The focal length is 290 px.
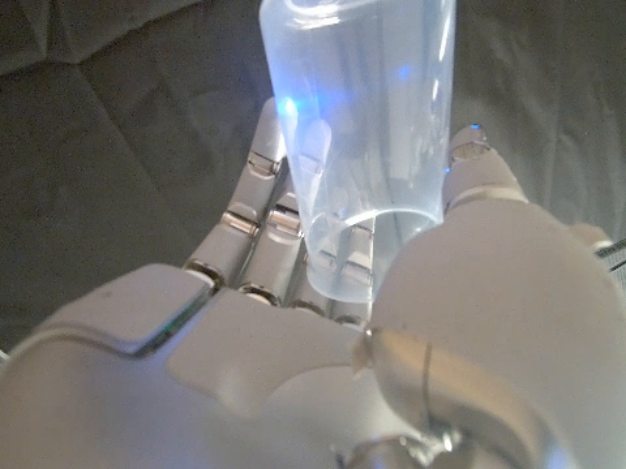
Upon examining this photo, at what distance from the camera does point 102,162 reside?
44.4cm

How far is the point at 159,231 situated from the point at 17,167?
18.7 cm

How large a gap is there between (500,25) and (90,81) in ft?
2.12

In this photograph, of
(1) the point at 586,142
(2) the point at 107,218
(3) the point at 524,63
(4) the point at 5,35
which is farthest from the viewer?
(1) the point at 586,142

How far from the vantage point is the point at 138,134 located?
0.44 m

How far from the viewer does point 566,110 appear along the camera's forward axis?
1.921 ft

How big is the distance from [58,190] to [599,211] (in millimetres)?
1130

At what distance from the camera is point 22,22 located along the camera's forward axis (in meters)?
0.38

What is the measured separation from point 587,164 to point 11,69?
3.425 ft

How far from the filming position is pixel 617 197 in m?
0.70

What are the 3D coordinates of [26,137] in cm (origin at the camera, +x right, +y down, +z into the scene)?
(-38.4, -12.0, 41.6)

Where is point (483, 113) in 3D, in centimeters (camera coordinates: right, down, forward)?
(33.0, -21.5, 55.0)

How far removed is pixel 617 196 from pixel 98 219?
1129 mm

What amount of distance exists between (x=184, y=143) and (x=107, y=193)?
0.446ft

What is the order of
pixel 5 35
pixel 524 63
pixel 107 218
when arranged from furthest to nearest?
pixel 524 63, pixel 107 218, pixel 5 35

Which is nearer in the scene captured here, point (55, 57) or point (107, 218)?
point (55, 57)

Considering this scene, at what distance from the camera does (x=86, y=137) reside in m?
0.43

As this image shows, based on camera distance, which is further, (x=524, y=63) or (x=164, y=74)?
(x=524, y=63)

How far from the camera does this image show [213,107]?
0.45 metres

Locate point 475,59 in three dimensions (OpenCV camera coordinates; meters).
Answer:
(0.291, -0.289, 0.512)

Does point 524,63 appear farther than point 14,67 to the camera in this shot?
Yes

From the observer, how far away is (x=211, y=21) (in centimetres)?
41.1

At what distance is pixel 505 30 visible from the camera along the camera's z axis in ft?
1.66
